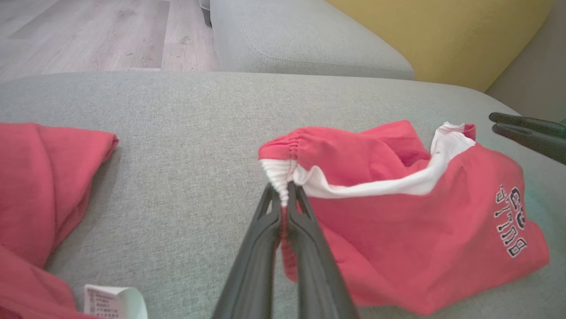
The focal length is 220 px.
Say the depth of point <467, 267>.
160mm
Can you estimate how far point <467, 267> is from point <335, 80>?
311mm
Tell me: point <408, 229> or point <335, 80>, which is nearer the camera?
point <408, 229>
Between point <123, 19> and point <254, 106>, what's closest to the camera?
point <254, 106>
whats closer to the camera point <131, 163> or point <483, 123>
point <131, 163>
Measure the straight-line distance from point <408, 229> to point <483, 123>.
360mm
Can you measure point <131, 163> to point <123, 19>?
1706mm
